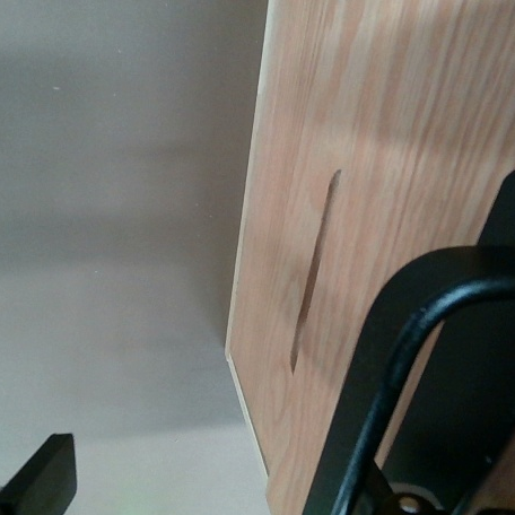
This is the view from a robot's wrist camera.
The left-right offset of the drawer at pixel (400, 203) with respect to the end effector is 0.072 m to the right.
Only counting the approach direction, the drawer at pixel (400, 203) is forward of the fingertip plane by 0.007 m.
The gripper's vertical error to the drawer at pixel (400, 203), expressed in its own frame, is 0.079 m up.
